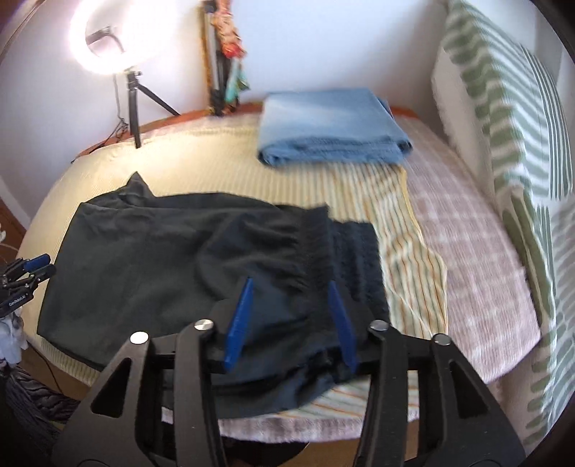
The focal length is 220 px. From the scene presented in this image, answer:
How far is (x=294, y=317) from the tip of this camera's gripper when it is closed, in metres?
0.04

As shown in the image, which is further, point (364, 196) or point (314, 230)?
point (364, 196)

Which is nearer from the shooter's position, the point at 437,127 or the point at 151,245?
the point at 151,245

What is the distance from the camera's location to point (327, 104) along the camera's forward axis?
15.49 inches

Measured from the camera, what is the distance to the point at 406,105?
1.664ft

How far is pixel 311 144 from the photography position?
0.30m

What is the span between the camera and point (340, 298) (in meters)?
0.09

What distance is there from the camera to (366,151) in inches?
11.88

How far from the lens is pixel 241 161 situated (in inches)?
13.37

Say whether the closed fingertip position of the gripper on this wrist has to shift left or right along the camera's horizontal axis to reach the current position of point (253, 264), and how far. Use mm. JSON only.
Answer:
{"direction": "left", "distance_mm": 32}

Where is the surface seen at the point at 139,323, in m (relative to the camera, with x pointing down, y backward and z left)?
(0.100, -0.179, 0.157)

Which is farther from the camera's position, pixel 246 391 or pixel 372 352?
pixel 246 391

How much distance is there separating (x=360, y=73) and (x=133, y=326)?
66.6cm

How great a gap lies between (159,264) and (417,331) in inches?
11.04

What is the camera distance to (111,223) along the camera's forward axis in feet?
0.84

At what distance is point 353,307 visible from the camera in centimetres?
8.6

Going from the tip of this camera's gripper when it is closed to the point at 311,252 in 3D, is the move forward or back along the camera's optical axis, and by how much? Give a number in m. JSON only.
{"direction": "forward", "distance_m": 0.061}

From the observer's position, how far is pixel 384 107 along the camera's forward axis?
378 millimetres

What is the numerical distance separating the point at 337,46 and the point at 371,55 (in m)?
0.09

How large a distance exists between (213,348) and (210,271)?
0.14 m

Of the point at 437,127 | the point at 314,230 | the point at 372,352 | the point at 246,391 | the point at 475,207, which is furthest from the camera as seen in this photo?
the point at 437,127

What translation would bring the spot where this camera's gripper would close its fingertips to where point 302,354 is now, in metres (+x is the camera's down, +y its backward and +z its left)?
(0.053, -0.011, -0.009)

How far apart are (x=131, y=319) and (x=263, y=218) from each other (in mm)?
184

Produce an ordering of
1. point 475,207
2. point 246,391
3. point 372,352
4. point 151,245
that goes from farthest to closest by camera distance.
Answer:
point 475,207 > point 151,245 > point 246,391 > point 372,352

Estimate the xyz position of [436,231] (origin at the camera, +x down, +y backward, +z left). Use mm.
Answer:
(4, -250, -196)

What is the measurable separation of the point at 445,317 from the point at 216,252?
9.73 inches

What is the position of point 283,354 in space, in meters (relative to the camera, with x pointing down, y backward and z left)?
(0.092, -0.145, 0.004)
